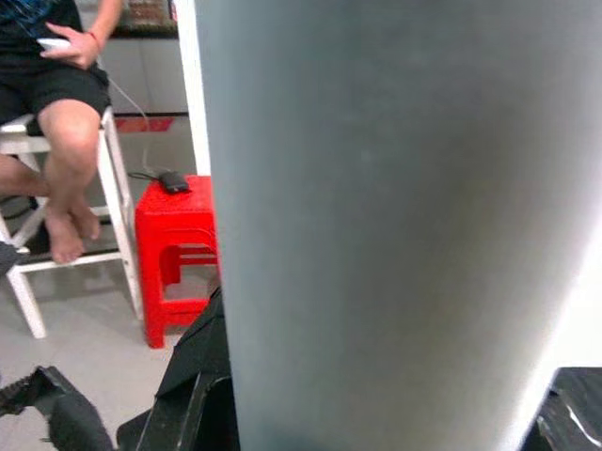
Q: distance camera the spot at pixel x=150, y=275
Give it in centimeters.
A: 103.8 cm
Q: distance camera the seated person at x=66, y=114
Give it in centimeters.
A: 91.7 cm
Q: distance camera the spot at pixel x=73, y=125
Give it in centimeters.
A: 91.1 cm
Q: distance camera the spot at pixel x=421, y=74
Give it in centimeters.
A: 3.8 cm
